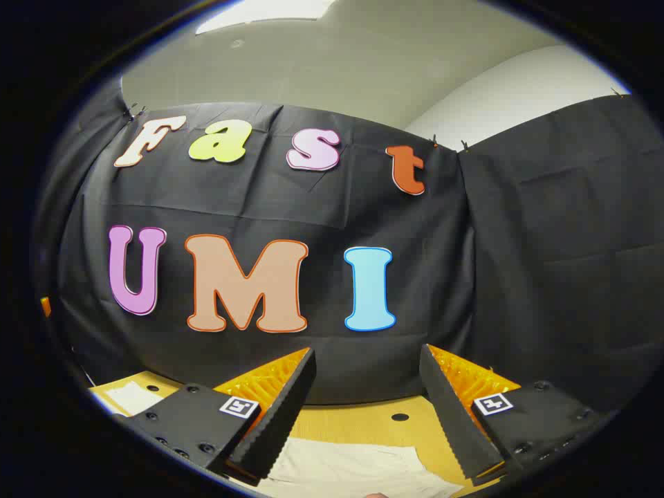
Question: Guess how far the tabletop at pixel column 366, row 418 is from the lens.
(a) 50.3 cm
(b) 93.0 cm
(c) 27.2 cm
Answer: a

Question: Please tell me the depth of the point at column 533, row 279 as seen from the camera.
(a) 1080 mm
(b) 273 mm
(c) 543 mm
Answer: c

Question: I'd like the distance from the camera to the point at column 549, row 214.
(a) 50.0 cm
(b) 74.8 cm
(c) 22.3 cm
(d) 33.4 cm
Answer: a

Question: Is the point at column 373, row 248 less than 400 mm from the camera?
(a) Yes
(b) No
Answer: b

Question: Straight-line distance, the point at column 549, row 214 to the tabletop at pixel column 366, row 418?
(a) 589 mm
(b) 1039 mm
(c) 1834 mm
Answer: b

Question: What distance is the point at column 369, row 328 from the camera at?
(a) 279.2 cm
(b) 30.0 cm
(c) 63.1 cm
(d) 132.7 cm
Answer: c

